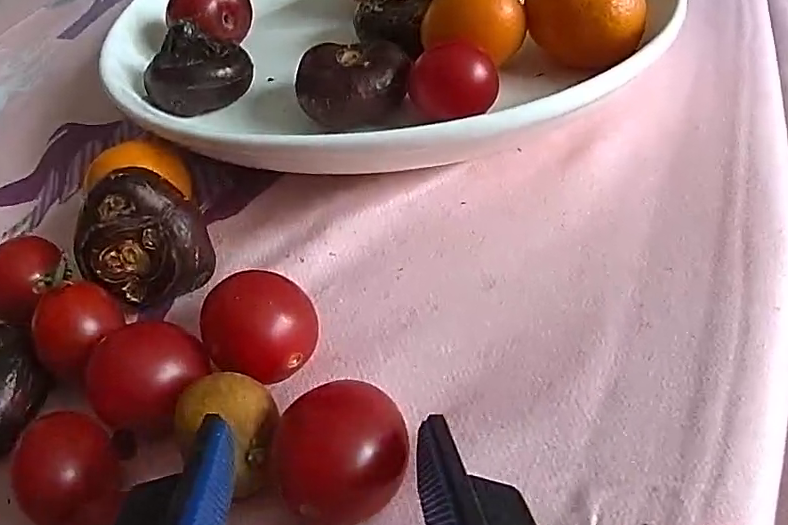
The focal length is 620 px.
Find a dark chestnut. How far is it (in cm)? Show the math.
Location: (348, 85)
Edge pixels: (296, 88), (406, 84)
Size in pixels = sqrt((406 - 296)^2 + (88 - 84)^2) = 110 px
True size ≈ 3.9 cm
Depth = focal length * true size / size in pixels = 620 * 3.9 / 110 = 22.0 cm
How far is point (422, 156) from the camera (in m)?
0.171
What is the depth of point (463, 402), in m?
0.145
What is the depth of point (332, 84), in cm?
20.4
